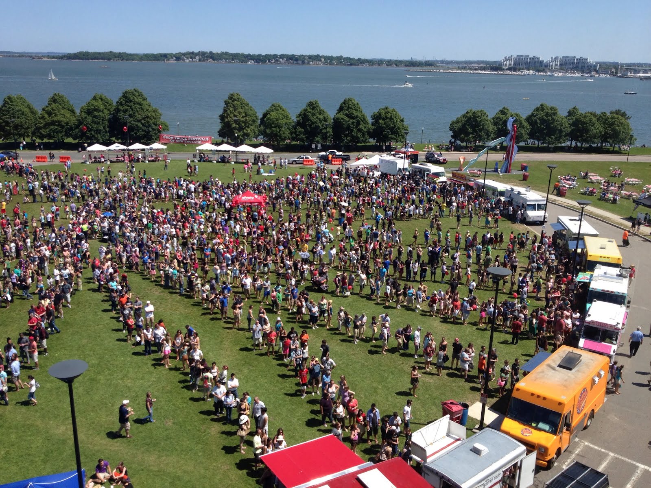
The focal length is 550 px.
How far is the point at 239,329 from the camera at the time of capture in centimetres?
2127

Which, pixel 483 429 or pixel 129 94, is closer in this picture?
pixel 483 429

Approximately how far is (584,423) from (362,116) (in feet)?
182

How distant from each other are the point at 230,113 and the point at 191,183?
31954 mm

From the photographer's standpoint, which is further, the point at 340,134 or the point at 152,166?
the point at 340,134

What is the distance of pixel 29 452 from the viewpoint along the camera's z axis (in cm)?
1392

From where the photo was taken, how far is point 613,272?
2359 cm

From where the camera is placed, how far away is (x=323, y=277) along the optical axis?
81.4 ft

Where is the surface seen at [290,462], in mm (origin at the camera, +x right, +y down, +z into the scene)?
(-725, 4567, 11383)

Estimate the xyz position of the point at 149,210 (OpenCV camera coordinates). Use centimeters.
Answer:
(-1111, -209, 3441)

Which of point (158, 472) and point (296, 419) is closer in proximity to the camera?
point (158, 472)

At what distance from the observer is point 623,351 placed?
2091 centimetres

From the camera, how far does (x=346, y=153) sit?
67.0 metres

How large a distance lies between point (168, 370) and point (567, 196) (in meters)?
40.5

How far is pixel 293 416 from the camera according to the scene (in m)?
15.9

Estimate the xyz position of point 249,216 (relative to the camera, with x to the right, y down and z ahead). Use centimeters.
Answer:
(-475, -171, 3397)

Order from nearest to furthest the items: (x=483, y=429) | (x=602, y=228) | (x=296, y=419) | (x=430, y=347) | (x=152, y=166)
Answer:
(x=483, y=429)
(x=296, y=419)
(x=430, y=347)
(x=602, y=228)
(x=152, y=166)

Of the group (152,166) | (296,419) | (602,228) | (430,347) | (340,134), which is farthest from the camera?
(340,134)

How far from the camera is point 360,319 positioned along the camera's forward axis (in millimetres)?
20453

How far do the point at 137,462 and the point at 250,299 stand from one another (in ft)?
35.8

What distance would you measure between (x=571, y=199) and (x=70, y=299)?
131 ft

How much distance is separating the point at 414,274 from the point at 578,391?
12.8 metres

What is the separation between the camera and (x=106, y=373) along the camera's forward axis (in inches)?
700
